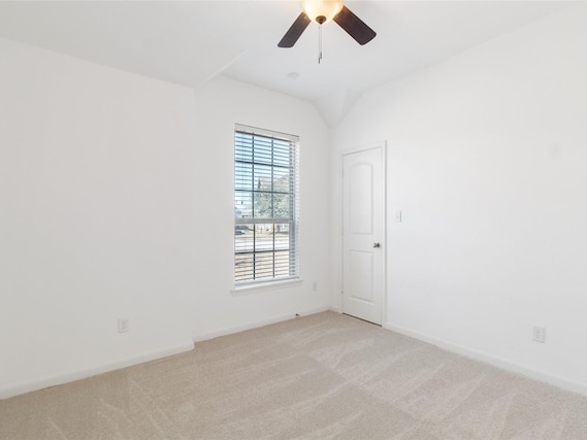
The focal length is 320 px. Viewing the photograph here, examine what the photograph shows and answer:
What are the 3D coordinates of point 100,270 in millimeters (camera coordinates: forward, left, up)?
(2620, 1549, -406)

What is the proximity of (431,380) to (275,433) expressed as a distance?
4.22 ft

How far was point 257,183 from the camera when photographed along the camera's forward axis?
3756 millimetres

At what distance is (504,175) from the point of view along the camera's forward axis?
265 cm

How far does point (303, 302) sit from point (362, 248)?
1.01 m

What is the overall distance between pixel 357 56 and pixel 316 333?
2.80 meters

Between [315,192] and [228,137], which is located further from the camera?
[315,192]

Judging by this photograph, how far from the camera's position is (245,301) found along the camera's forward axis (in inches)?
142

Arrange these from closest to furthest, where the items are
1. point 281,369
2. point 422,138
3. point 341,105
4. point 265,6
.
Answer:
point 265,6 < point 281,369 < point 422,138 < point 341,105

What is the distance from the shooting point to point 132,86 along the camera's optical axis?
109 inches

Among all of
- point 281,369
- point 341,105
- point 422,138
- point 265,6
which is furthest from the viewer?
point 341,105

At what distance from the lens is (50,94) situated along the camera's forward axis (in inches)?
95.5

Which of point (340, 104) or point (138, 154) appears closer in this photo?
point (138, 154)

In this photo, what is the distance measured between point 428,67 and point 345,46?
95 cm

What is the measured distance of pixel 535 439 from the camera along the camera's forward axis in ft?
5.81

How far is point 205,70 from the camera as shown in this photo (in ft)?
9.29

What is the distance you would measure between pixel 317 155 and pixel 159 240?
2.26 meters

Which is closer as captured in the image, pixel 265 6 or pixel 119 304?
pixel 265 6

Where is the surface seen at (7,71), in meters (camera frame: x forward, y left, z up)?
(2.28, 1.99, 1.03)

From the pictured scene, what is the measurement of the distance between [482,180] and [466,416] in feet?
6.06

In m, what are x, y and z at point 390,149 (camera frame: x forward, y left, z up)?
(3.57, -1.08, 0.78)

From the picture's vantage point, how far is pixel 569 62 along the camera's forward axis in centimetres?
231

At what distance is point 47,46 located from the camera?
93.8 inches
